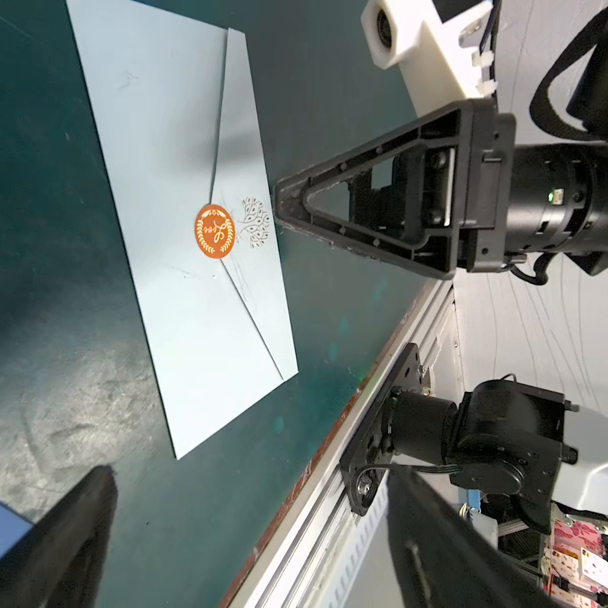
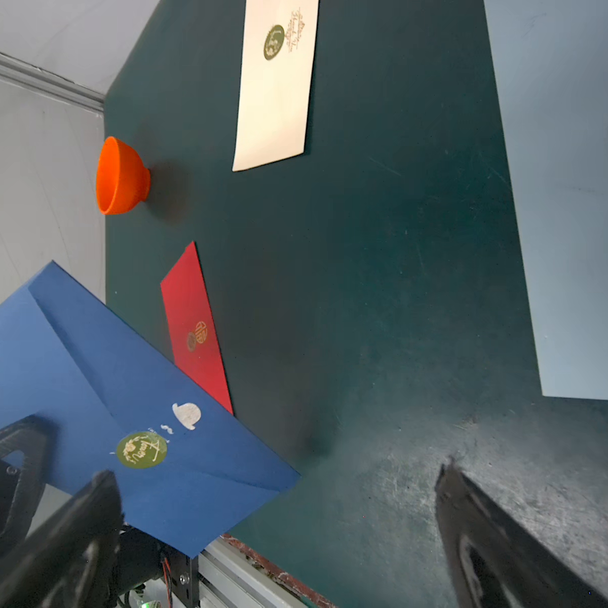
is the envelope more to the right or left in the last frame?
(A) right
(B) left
(B) left
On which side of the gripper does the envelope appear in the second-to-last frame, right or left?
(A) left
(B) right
(A) left
